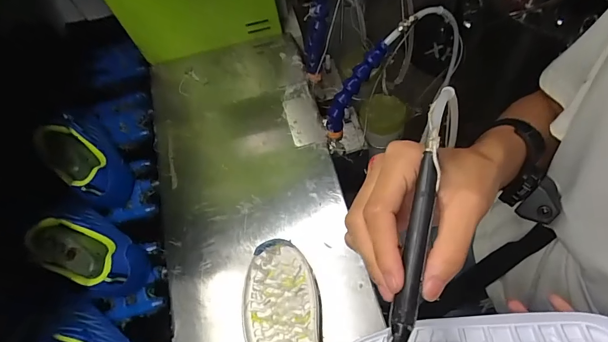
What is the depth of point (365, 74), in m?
0.486
